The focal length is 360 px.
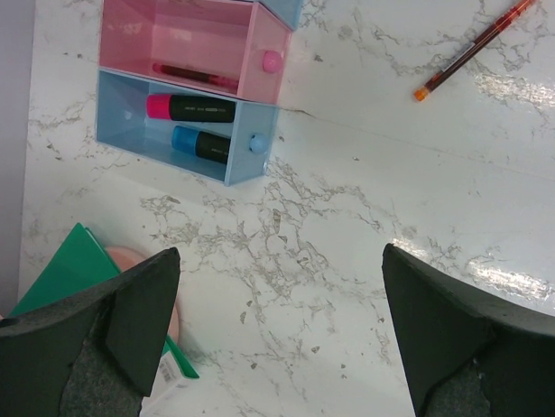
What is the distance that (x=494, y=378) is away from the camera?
2.74 inches

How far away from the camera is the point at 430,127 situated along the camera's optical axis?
1.016 feet

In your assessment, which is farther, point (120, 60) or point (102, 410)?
point (120, 60)

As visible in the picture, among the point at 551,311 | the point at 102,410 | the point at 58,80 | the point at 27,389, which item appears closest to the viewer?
the point at 27,389

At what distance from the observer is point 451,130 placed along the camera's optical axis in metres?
0.304

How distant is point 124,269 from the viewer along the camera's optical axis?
1.439 ft

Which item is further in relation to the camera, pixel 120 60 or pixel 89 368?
pixel 120 60

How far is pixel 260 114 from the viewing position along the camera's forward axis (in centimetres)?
32.9

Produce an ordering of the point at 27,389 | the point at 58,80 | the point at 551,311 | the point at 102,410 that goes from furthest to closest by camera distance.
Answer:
the point at 58,80, the point at 551,311, the point at 102,410, the point at 27,389

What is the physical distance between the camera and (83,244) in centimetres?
45.4

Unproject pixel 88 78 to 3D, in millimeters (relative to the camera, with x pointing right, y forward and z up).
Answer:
(-241, 453, 167)

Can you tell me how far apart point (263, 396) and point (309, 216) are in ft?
0.763

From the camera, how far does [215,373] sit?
0.448m

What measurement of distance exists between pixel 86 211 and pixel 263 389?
33.4 centimetres

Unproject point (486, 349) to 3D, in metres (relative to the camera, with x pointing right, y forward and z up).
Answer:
(0.044, 0.072, -0.029)

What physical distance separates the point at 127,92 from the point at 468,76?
0.337 meters

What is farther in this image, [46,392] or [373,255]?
[373,255]

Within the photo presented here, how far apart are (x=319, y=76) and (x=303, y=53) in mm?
28

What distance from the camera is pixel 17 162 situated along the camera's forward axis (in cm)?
51.6

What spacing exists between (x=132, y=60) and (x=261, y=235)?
23.4cm

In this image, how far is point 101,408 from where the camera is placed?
8.6 centimetres

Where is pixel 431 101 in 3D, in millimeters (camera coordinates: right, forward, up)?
(135, 306, 94)

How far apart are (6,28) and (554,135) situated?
0.615 m
